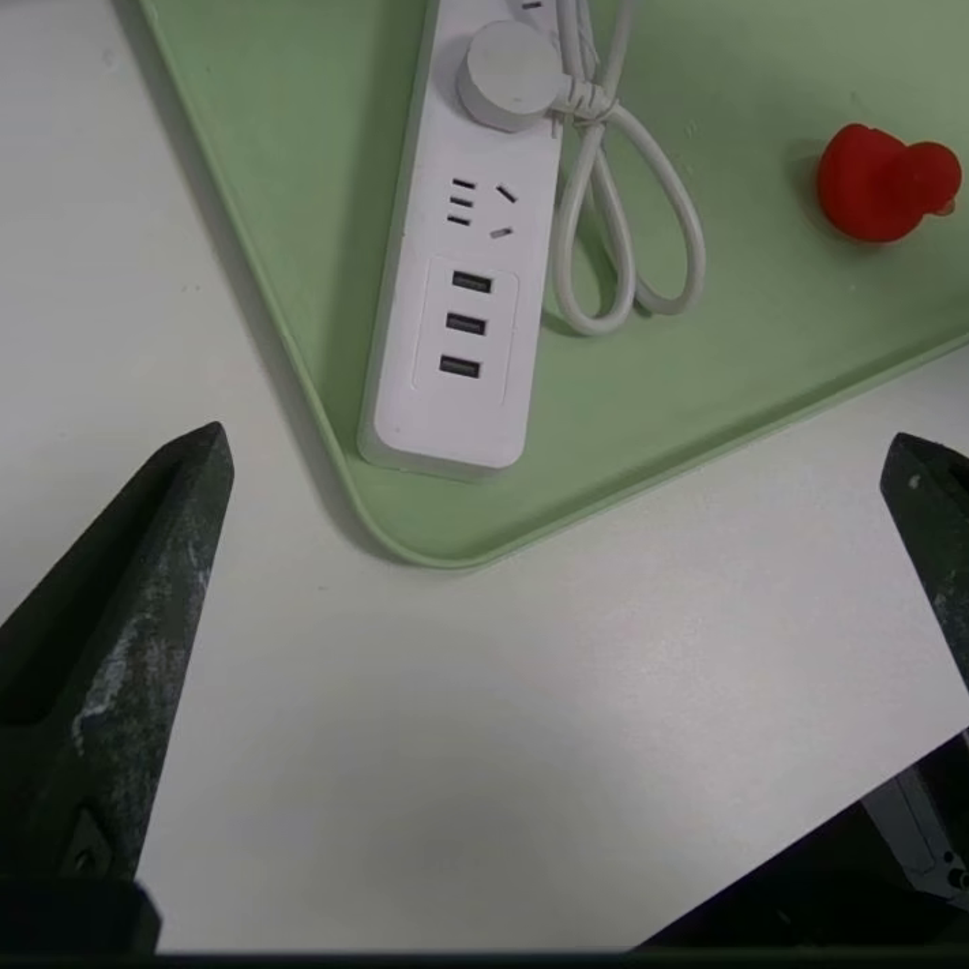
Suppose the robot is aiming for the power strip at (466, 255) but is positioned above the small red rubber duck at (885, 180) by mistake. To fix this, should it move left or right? left
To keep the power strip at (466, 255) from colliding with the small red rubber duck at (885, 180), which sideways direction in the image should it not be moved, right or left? right
